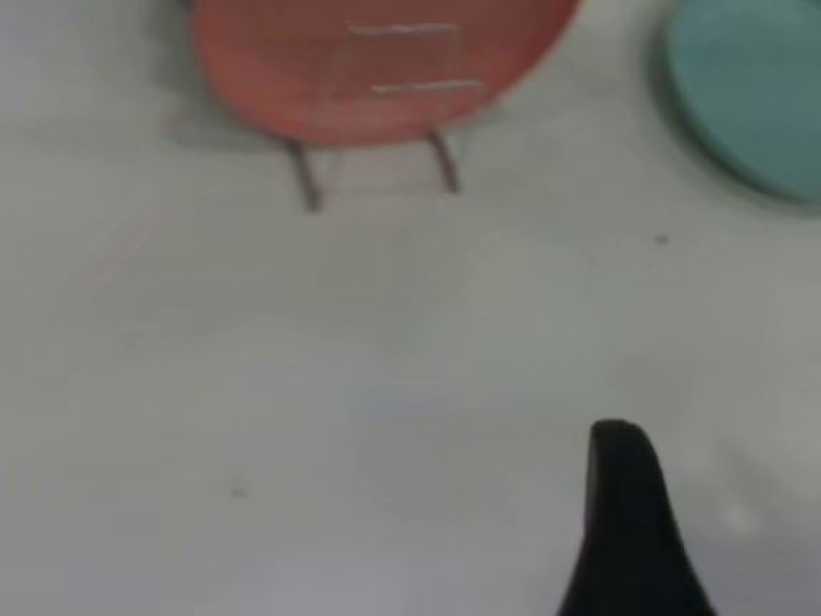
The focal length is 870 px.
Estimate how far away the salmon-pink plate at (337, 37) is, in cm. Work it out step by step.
Actual span ≈ 19.7 cm
Edge pixels: (194, 38), (558, 38)
Apparent span = 558 - 194 = 364 px
Depth = focal length · actual span / apparent span = 870 · 19.7 / 364 = 47.1 cm
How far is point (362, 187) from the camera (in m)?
0.49
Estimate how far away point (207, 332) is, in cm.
42.9
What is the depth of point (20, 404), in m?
0.39
